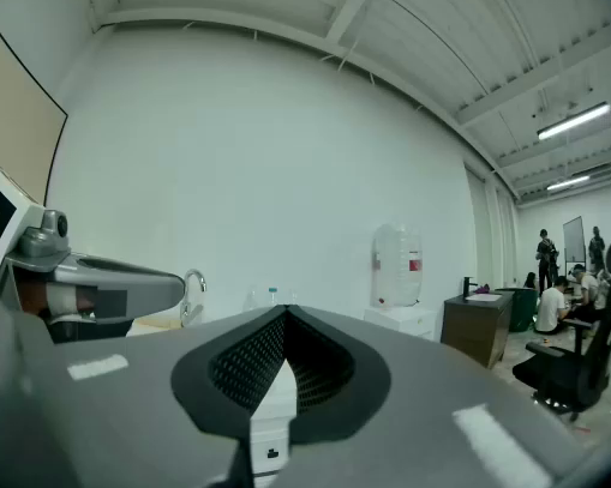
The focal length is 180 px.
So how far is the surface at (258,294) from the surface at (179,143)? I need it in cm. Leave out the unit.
88.5
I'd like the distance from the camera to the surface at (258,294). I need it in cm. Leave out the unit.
83.8
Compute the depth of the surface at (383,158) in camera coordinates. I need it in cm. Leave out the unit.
125.7
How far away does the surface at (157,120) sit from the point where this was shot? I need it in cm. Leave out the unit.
68.5
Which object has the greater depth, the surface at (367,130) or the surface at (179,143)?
surface at (367,130)
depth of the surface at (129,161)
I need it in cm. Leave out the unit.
62.7
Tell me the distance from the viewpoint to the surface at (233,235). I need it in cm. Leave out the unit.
81.8
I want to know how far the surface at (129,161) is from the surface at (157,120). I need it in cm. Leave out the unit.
28.9
